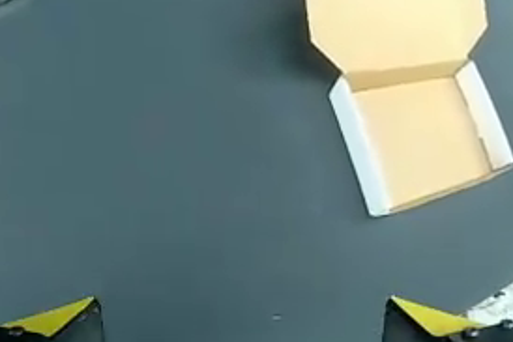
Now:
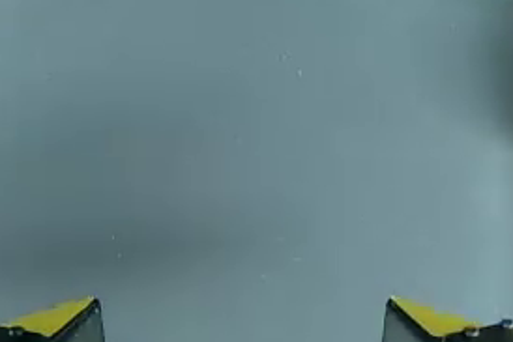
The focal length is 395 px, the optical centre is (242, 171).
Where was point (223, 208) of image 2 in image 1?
[81, 160]
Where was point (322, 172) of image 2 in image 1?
[144, 128]
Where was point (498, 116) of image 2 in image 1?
[291, 67]
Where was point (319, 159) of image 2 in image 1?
[140, 120]
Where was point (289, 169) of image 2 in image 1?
[121, 129]
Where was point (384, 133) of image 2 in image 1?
[187, 96]
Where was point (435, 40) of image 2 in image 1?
[225, 28]
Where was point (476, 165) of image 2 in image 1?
[272, 104]
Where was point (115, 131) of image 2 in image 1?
[17, 126]
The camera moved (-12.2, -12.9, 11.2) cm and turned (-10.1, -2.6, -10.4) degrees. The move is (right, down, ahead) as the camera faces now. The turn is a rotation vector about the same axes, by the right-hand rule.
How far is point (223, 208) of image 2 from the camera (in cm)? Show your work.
Same point in image 1: (81, 160)
Lens distortion: too large to triangulate
Depth ~ 25.8 cm
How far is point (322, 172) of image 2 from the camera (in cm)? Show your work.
Same point in image 1: (144, 128)
Lens distortion: small
Without the rotation = (144, 128) rotated by (10.1, 2.6, 10.4) degrees = (175, 40)
Parallax in x = 175 - 322 = -147 px
Pixels from centre = 175 - 242 = -67 px
Depth = (focal length * move right - pixels from centre * move ahead) / parallax = (395 * (-12.2) - (-67) * 11.2) / (-147) = (-4819 - (-750.4)) / (-147) = -4068.6 / (-147) = 27.7 cm
